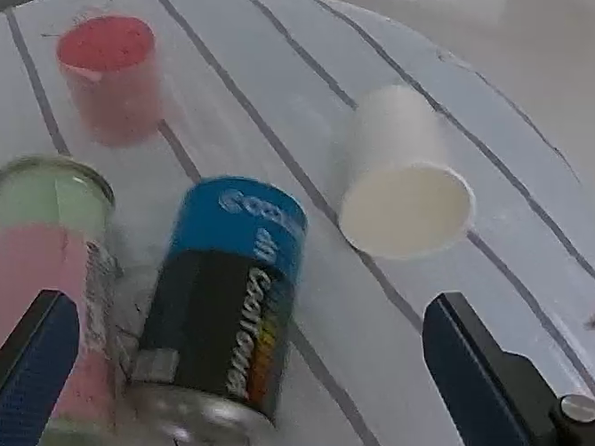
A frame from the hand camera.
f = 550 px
the pink cup located at 113,80 broader than 2 centimeters
yes
Range to the pink cup located at 113,80?
29.2 centimeters
Between the white paper cup located at 398,174 and the pink cup located at 113,80, how far is it?
15.8 centimeters
